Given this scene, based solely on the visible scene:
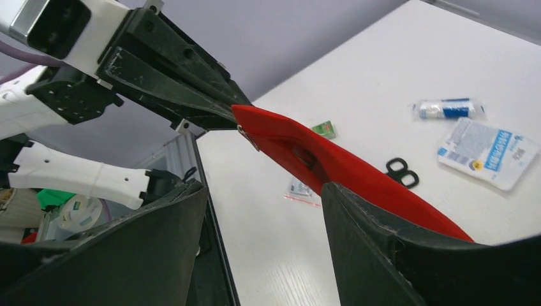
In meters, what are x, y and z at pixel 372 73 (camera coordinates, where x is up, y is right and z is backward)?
(0.179, 0.239, -0.630)

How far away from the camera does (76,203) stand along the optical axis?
81.2 centimetres

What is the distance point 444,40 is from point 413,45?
0.195ft

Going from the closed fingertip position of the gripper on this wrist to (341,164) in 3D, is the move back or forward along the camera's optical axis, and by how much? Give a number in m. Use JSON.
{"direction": "forward", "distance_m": 0.030}

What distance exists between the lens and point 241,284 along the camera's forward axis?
0.490 meters

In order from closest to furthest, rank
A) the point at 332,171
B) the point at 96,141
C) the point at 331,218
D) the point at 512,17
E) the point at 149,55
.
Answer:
the point at 331,218
the point at 332,171
the point at 149,55
the point at 512,17
the point at 96,141

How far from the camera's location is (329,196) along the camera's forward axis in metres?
0.134

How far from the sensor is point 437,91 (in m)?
0.531

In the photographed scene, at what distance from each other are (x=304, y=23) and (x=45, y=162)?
63.9 cm

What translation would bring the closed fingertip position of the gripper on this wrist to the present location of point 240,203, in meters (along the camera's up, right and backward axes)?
(-0.092, -0.056, -0.440)

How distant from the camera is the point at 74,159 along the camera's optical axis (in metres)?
0.463

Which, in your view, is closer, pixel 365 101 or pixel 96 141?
pixel 365 101

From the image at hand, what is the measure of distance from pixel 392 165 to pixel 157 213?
18.62 inches

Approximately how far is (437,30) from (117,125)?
0.819 metres

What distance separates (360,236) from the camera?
0.296 feet

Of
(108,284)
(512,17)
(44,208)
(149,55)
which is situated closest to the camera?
(108,284)

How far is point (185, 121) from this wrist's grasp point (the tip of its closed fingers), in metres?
0.144

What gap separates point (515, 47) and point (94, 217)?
106.7 centimetres

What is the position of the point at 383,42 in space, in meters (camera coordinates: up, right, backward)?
(0.268, 0.281, -0.671)

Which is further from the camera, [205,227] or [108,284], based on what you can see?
[205,227]

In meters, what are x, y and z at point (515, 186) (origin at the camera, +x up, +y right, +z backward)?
(-0.050, 0.357, -0.392)

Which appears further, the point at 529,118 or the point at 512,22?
the point at 512,22

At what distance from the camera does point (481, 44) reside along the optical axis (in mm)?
546

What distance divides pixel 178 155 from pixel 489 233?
0.689 m

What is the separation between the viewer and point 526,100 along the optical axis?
1.479 ft

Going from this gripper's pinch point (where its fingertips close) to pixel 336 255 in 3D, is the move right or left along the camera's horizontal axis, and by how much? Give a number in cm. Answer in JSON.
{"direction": "right", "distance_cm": 3.2}

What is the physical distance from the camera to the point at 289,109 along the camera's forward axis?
68.4cm
